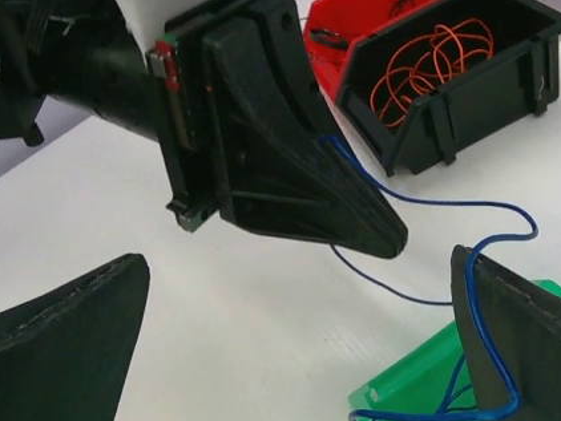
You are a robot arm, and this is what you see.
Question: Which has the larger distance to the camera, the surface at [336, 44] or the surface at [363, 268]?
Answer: surface at [336, 44]

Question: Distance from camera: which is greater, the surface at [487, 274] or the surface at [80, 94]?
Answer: surface at [80, 94]

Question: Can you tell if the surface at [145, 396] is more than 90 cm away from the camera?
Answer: no

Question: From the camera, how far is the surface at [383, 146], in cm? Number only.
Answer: 42.8

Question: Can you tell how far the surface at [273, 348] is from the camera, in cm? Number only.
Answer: 38.9

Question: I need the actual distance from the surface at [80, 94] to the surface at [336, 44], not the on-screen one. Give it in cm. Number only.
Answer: 33.6

